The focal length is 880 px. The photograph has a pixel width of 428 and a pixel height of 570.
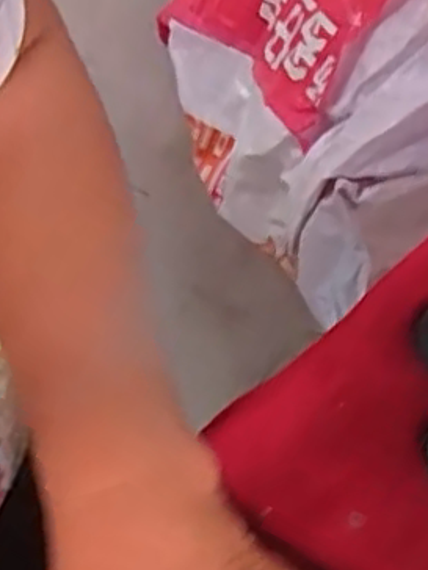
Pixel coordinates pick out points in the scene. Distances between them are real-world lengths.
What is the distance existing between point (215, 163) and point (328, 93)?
239 mm

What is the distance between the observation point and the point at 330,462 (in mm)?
332

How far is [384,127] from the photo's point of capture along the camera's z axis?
2.276 feet

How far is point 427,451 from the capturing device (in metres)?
0.334

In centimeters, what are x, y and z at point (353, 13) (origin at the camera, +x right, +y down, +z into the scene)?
(11.6, -22.4, 78.1)

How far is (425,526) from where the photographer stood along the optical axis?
327mm

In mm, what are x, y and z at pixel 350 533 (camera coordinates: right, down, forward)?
(51, 94, 324)

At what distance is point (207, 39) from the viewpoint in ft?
3.209

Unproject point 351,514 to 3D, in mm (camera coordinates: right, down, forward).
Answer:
(52, 87, 327)

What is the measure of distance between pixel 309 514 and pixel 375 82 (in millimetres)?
466

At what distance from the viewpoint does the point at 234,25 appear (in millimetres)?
957

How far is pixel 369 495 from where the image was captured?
12.97 inches

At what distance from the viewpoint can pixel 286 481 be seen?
0.327m

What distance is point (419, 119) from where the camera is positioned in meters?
0.682
